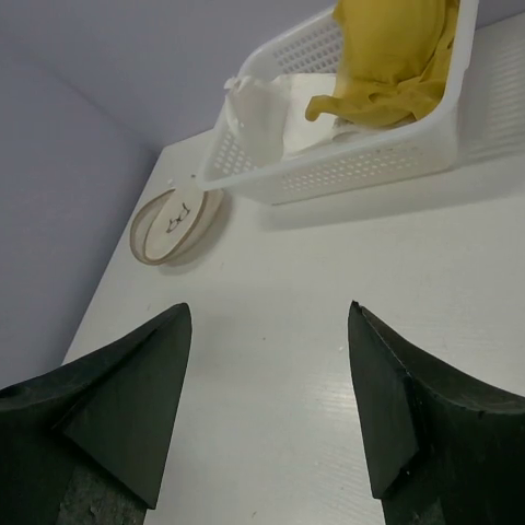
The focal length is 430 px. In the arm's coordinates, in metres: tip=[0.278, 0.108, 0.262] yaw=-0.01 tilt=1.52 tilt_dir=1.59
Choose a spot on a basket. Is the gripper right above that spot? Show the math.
Basket: pixel (419, 148)
Where the gripper would land: (497, 450)
Offset right in the picture ≈ 0.023 m (measured in the arm's xy plane; from this camera angle, the point appears left of the landing spot)
Offset up in the picture ≈ 0.247 m
Picture right, in the arm's axes = (cos(yaw), sin(yaw)) = (cos(-0.01), sin(-0.01)) = (1.000, -0.010)
Picture up, in the arm's axes = (-sin(yaw), cos(yaw)) = (0.010, 1.000)
Move = offset right × picture right + offset up × picture up = 0.023 × (1.000, -0.010) + 0.247 × (0.010, 1.000) = (0.025, 0.247) m
New position = tip + move = (0.278, 0.108) + (0.025, 0.247) = (0.303, 0.355) m
Length of the move = √(0.025² + 0.247²) = 0.248 m
Lined up (within 0.02 m)? 0.248 ≥ 0.02, so no
